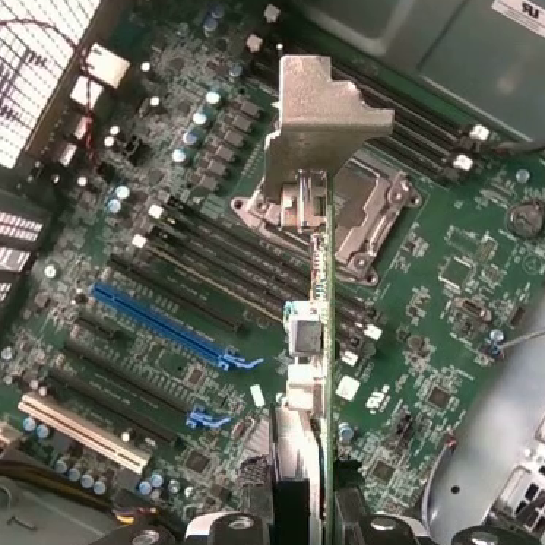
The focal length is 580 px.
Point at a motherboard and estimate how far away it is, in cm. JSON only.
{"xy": [140, 363], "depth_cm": 36.0}
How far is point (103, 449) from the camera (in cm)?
35.0
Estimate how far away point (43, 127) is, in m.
0.326
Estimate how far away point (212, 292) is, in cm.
35.7
